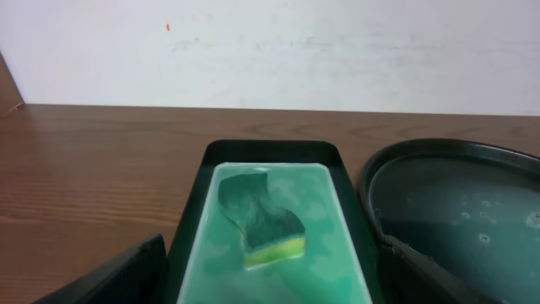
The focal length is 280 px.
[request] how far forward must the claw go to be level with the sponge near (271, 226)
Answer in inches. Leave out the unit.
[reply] 5.7
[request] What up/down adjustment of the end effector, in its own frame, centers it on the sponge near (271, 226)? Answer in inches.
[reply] 4.6 down
